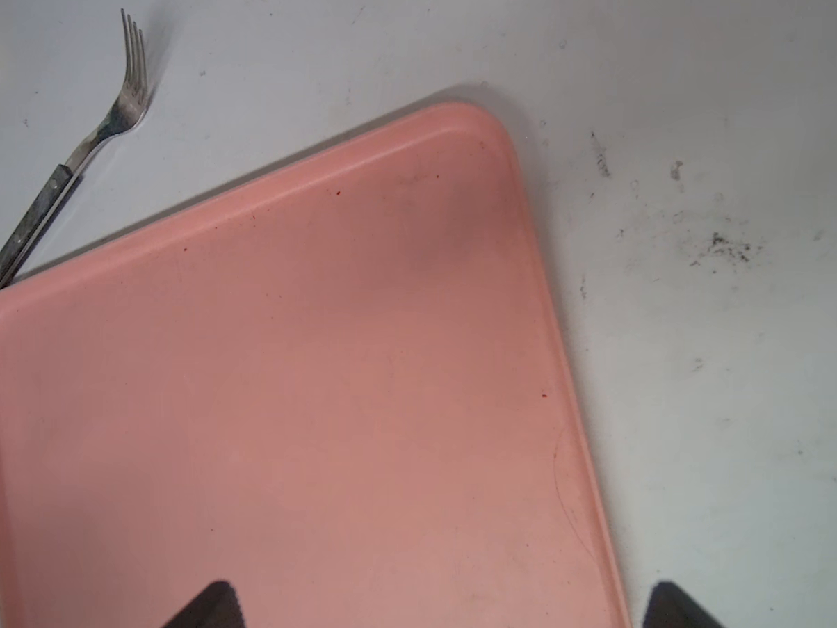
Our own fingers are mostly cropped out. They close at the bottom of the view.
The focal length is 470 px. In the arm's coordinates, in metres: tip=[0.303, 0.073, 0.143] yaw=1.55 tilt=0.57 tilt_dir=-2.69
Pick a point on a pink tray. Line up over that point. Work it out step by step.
Pink tray: at (274, 404)
Going straight down, the gripper lands at: (520, 467)
Error right in the image ≈ -0.135 m
Error up in the image ≈ 0.024 m
Image right, in the arm's axes = (cos(yaw), sin(yaw)) = (cos(1.55), sin(1.55)) = (0.021, 1.000)
Image up, in the arm's axes = (-sin(yaw), cos(yaw)) = (-1.000, 0.021)
Move = error right * image right + error up * image up = -0.135 * (0.021, 1.000) + 0.024 * (-1.000, 0.021) = (-0.027, -0.134) m
New position = tip + move = (0.303, 0.073) + (-0.027, -0.134) = (0.276, -0.061) m
Length of the move = sqrt((-0.027)^2 + (-0.134)^2) = 0.137 m
Already lined up (within 0.02 m)? 0.137 >= 0.02, so no
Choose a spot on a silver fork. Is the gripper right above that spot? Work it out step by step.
Silver fork: at (131, 103)
Going straight down, the gripper lands at: (520, 467)
Error right in the image ≈ -0.240 m
Error up in the image ≈ 0.195 m
Image right, in the arm's axes = (cos(yaw), sin(yaw)) = (cos(1.55), sin(1.55)) = (0.021, 1.000)
Image up, in the arm's axes = (-sin(yaw), cos(yaw)) = (-1.000, 0.021)
Move = error right * image right + error up * image up = -0.240 * (0.021, 1.000) + 0.195 * (-1.000, 0.021) = (-0.200, -0.236) m
New position = tip + move = (0.303, 0.073) + (-0.200, -0.236) = (0.103, -0.163) m
Length of the move = sqrt((-0.200)^2 + (-0.236)^2) = 0.309 m
Lined up (within 0.02 m)? 0.309 >= 0.02, so no
